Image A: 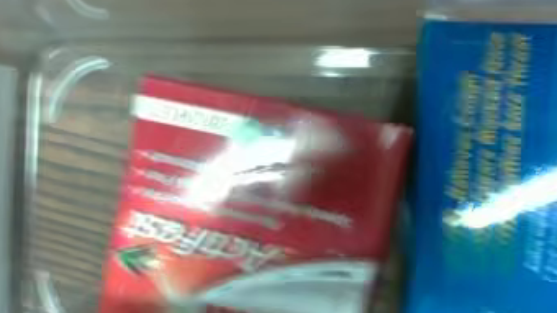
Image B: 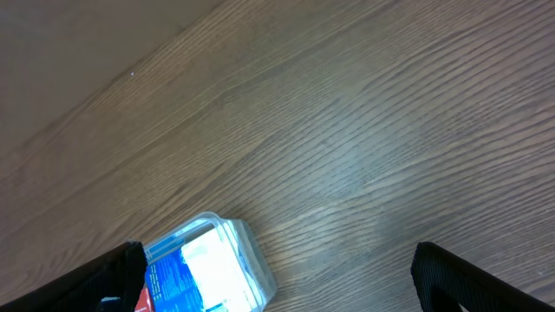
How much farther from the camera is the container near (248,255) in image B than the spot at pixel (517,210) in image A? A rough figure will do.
229 mm
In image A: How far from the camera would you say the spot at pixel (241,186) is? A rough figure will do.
137 mm
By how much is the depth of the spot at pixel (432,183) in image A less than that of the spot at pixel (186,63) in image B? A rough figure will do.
353 mm
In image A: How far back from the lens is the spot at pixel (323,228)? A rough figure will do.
133 mm
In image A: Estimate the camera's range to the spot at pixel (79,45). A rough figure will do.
183 mm
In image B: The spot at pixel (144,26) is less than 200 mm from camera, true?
no
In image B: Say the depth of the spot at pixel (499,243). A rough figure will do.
306 mm
